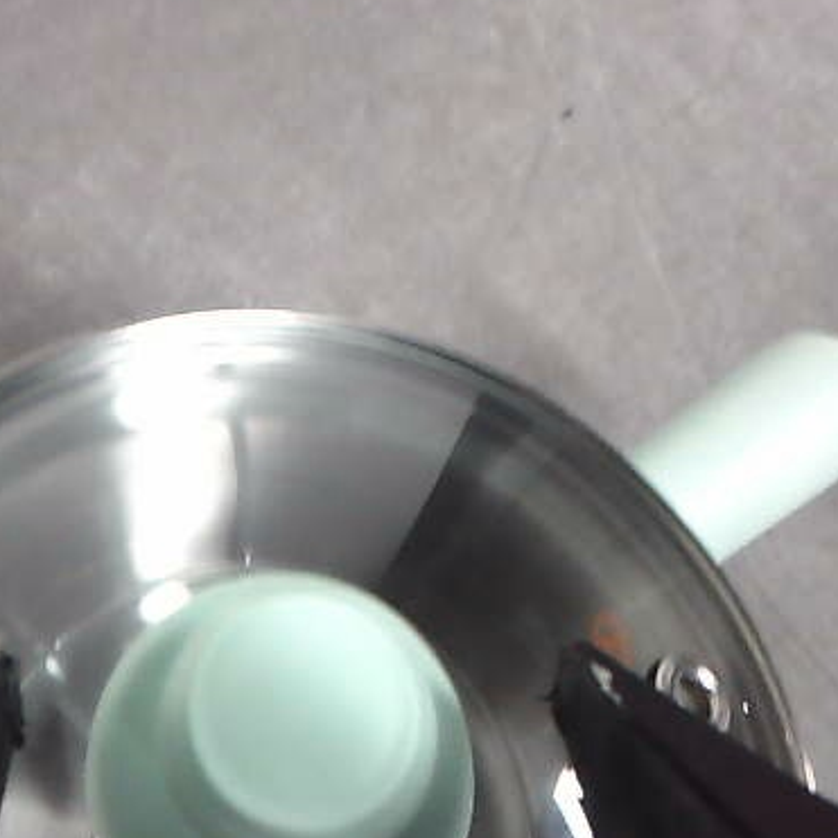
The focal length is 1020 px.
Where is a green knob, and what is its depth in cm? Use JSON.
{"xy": [278, 760], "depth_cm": 11.0}
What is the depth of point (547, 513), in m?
0.177
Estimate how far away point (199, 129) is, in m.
0.393
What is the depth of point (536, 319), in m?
0.367
